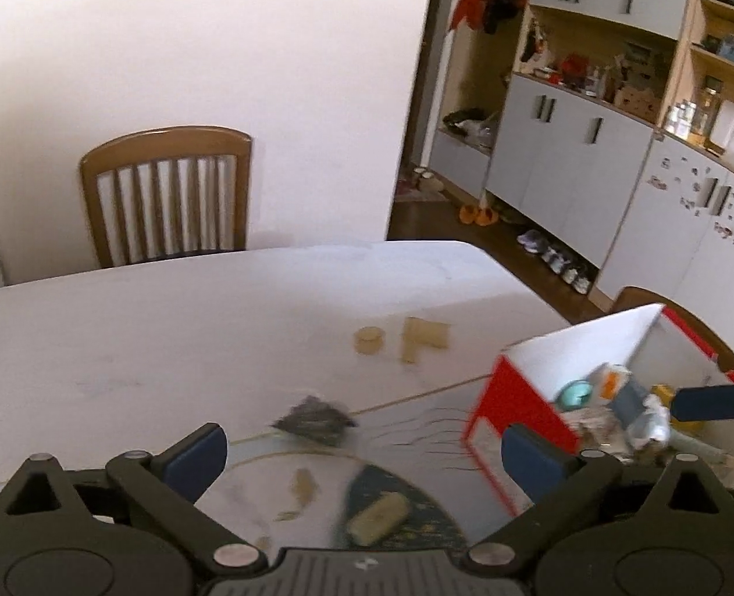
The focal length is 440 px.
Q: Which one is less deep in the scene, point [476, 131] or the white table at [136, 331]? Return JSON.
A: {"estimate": "white table at [136, 331]"}
